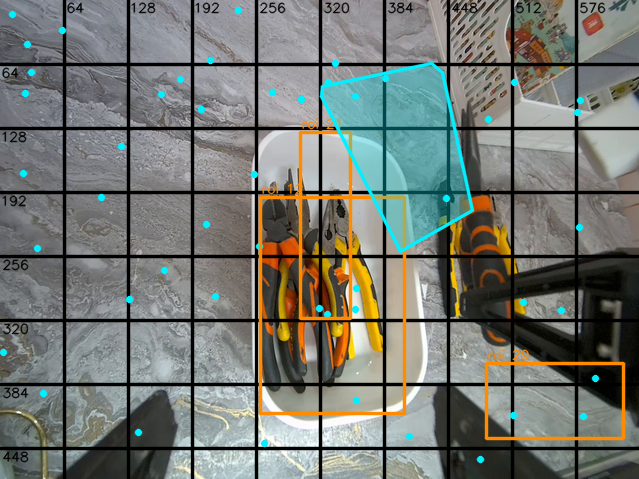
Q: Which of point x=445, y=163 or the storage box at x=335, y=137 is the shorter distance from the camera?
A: storage box at x=335, y=137
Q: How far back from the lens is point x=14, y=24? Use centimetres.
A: 24.1
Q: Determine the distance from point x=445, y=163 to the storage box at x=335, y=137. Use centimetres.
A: 22.5
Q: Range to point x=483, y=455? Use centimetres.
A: 7.0
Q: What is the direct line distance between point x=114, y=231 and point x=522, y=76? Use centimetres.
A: 54.1
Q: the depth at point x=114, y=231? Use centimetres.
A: 23.4
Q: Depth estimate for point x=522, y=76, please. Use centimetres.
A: 40.0
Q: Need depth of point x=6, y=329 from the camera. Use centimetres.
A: 19.2
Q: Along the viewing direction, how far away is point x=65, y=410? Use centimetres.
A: 19.4
